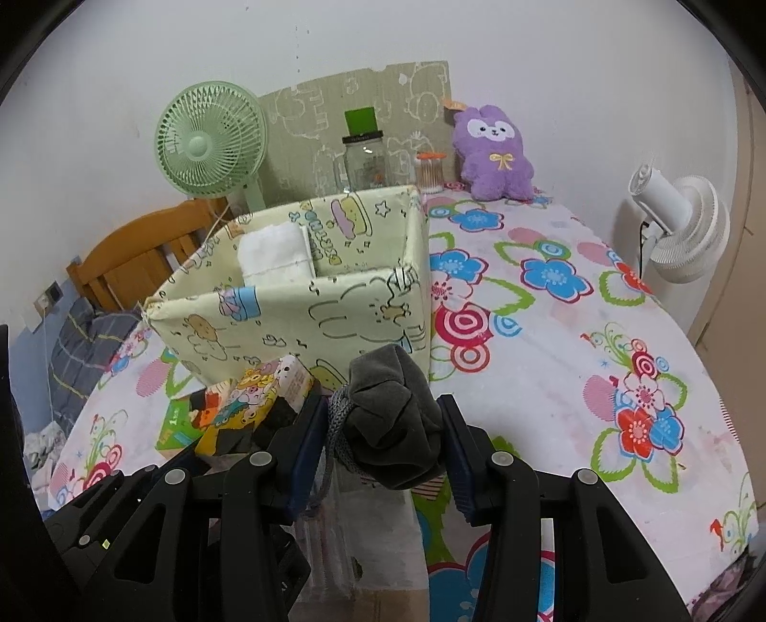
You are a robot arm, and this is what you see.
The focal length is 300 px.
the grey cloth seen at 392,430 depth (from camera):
0.10 m
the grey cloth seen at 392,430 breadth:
0.04 m
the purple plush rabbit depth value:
0.42 m
